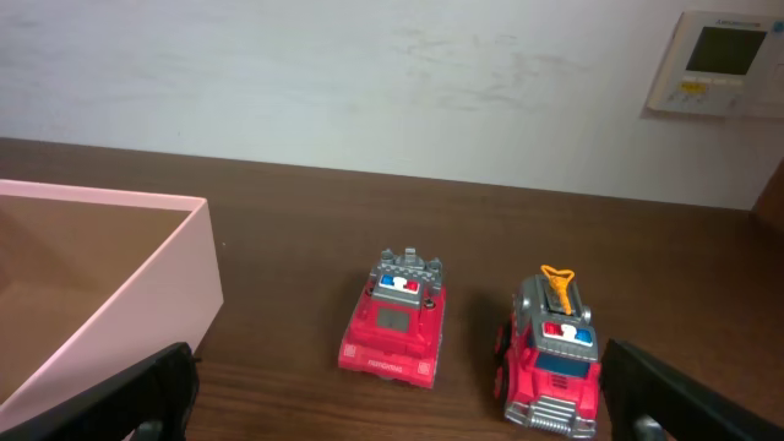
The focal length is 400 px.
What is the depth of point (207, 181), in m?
0.56
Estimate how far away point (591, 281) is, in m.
0.43
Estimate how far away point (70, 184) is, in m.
0.52
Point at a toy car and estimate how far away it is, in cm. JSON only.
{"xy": [390, 344], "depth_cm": 27.0}
